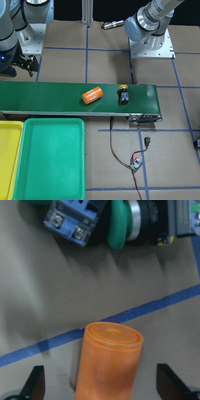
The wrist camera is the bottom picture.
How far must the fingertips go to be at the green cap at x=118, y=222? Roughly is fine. About 11 centimetres.
